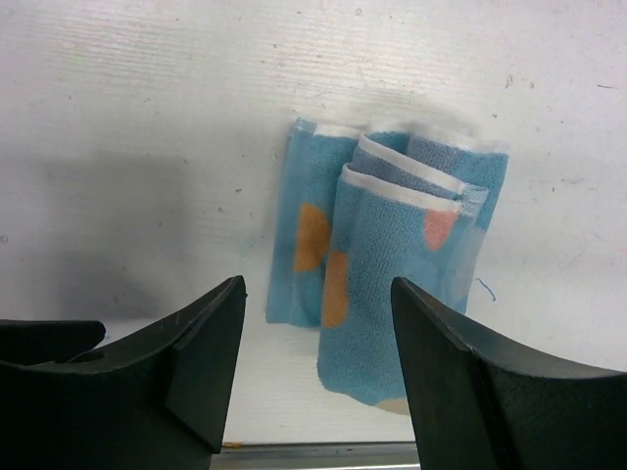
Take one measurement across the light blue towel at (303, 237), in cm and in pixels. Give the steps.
Actual size ~ 12.6 cm
Opposite edges: (286, 322), (326, 125)
Size in the image = sqrt((326 - 286)**2 + (322 - 125)**2) = 201 px
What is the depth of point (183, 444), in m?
0.08
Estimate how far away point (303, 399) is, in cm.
27.8
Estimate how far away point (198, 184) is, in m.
0.22
